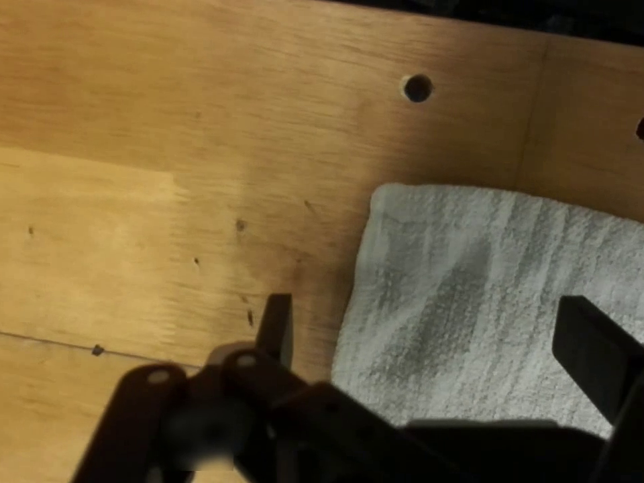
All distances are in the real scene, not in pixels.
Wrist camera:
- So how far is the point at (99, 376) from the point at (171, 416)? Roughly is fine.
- 5 in.
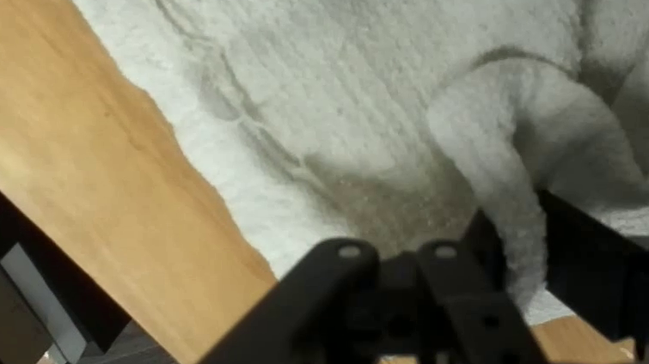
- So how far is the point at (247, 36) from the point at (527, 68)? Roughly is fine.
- 3 in.
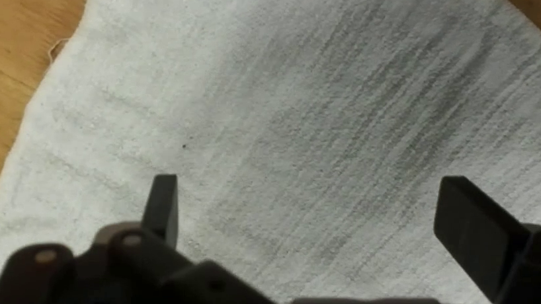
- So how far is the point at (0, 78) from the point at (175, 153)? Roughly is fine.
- 4 in.
